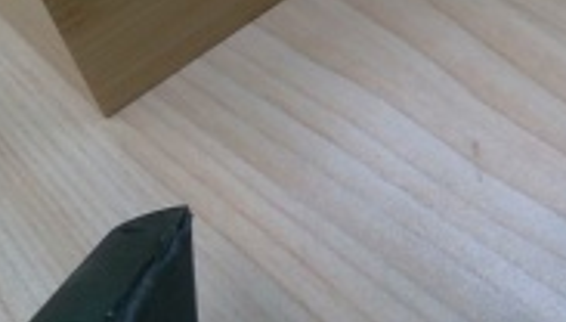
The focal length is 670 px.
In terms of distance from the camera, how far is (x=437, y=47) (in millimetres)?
148

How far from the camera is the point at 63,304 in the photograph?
0.068 m

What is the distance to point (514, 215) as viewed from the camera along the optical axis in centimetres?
12.2

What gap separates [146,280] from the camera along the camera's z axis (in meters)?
0.074

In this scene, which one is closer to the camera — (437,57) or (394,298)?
(394,298)

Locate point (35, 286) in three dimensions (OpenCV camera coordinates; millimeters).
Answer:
(-45, 23, 126)

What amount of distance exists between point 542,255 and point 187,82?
3.26 inches

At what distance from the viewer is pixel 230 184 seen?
0.134 m

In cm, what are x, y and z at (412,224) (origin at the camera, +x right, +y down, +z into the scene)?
(2.5, 1.2, 12.4)

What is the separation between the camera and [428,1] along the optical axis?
157 millimetres

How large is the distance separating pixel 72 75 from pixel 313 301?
0.070 meters

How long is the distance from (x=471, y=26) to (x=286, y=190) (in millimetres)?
59

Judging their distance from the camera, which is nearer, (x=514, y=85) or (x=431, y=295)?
(x=431, y=295)

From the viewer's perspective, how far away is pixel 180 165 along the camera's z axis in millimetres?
138

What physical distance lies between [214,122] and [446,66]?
2.01 inches

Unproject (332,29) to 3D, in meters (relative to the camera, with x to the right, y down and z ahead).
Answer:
(0.012, -0.030, 0.155)

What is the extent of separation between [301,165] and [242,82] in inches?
1.03

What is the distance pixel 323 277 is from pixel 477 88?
54 millimetres

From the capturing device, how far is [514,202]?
124 mm

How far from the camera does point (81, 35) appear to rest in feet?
0.428
